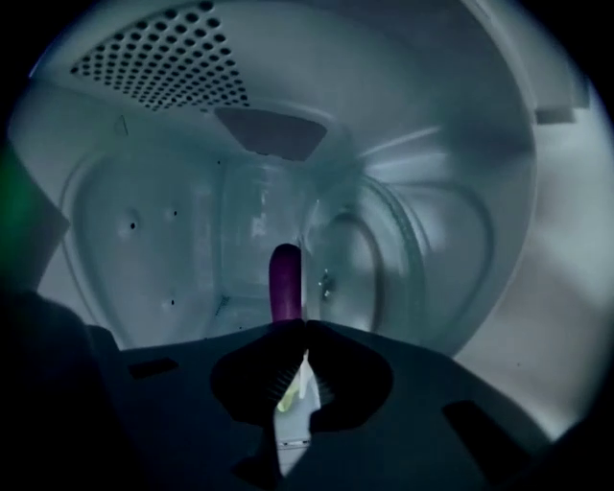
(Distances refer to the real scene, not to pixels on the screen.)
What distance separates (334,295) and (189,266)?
21.4cm

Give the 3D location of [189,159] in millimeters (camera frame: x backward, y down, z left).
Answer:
(-140, -112, 156)

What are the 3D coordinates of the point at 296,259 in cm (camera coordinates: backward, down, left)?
(-14.4, 1.4, 1.2)

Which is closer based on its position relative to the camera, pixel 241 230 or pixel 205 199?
pixel 205 199

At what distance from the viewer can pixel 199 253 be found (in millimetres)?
205

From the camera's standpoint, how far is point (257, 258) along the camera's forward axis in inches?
11.01

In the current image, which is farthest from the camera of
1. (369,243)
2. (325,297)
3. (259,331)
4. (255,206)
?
(255,206)

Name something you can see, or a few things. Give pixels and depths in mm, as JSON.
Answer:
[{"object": "purple eggplant", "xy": [284, 281], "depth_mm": 140}]

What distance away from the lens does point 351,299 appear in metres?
0.144

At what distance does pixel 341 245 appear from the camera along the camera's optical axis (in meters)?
0.164

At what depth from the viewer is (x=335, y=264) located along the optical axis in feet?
0.571

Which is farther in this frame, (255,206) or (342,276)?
(255,206)

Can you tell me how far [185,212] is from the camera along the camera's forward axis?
0.160 meters

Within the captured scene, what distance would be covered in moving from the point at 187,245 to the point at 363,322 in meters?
0.244

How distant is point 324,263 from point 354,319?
8.4 centimetres

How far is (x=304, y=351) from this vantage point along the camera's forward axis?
0.099 metres

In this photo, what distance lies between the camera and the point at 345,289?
0.153 meters

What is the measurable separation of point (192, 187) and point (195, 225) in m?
0.058
